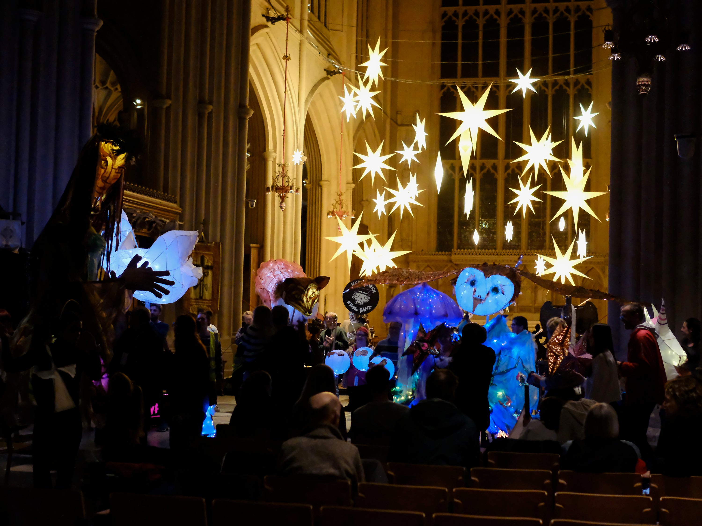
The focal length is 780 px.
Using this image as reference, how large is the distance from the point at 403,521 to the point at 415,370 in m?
5.56

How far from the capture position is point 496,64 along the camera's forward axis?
2556 cm

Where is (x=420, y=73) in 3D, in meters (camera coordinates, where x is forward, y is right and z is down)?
(25.92, 2.31, -6.32)

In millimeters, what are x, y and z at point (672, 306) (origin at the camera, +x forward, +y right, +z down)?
(9570, 3964, 540)

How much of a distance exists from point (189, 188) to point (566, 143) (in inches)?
597

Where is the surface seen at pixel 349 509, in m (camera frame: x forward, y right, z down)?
(2.70, -0.01, 0.85)

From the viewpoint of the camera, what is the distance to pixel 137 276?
4.62 m

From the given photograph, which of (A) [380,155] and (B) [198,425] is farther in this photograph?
(A) [380,155]

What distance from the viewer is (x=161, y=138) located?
1303 centimetres

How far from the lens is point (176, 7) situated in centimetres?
1316

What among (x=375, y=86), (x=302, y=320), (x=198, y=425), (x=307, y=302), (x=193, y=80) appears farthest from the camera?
(x=375, y=86)

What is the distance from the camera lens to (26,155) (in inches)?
338

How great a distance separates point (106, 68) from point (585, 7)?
15463mm

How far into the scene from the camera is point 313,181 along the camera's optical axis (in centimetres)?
2241

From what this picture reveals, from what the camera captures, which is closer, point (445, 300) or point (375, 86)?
point (445, 300)

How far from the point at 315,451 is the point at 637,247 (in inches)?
316

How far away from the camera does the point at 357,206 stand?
987 inches

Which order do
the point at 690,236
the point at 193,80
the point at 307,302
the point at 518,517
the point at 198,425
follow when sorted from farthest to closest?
the point at 193,80 > the point at 307,302 > the point at 690,236 > the point at 198,425 > the point at 518,517

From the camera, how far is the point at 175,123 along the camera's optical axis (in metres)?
13.2

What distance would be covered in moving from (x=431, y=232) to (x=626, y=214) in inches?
604

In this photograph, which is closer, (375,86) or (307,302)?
(307,302)

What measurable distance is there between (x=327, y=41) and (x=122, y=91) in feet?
29.0

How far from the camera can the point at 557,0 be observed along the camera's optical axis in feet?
83.1
